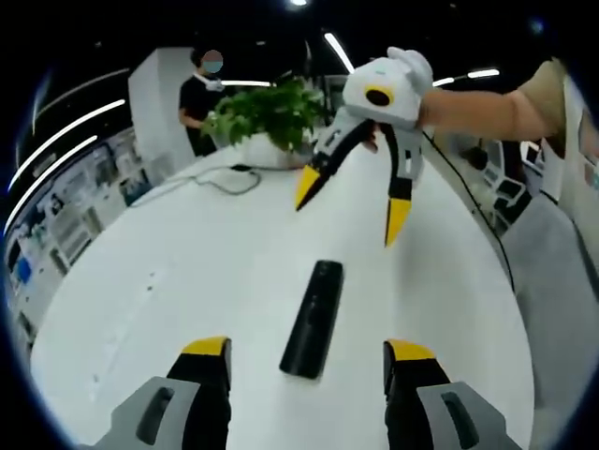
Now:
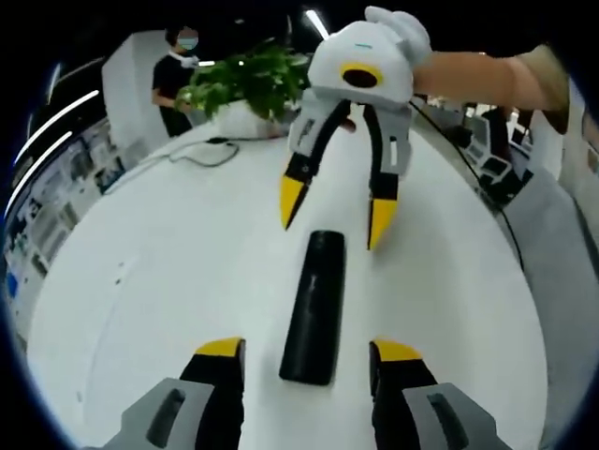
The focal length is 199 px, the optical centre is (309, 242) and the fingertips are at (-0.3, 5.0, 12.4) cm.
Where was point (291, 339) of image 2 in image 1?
[292, 342]
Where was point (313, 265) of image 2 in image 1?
[315, 287]
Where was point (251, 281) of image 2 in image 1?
[266, 295]
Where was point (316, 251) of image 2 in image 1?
[319, 276]
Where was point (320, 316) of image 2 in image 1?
[316, 325]
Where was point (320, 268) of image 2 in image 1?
[320, 290]
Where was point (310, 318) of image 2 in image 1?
[308, 327]
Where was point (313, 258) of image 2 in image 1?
[315, 281]
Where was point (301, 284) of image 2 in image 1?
[304, 301]
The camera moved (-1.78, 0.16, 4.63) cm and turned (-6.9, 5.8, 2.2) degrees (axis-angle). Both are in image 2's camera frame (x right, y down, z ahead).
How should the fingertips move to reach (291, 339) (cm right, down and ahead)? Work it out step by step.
Same point in image 1: (292, 342)
Lens distortion: too large to triangulate
Depth ≈ 14.2 cm
Right of the camera ≈ -1.4 cm
Down from the camera ≈ 7.6 cm
Offset = (right, down, depth) - fingertips = (-1.4, 7.6, 14.2) - (-0.3, 5.0, 12.4) = (-1.1, 2.6, 1.8) cm
Is that point where the fingertips would close? no
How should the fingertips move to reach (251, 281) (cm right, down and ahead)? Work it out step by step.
Same point in image 1: (266, 295)
Lens distortion: small
Corrected for the turn = (266, 295) rotated by (6.9, -5.8, -2.2) degrees = (247, 273)
Disparity in y = 273 - 281 = -8 px, too small to triangulate
Depth ≈ 19.0 cm
Right of the camera ≈ -5.8 cm
Down from the camera ≈ 3.9 cm
Offset = (right, down, depth) - fingertips = (-5.8, 3.9, 19.0) - (-0.3, 5.0, 12.4) = (-5.5, -1.1, 6.6) cm
Is that point where the fingertips would close? no
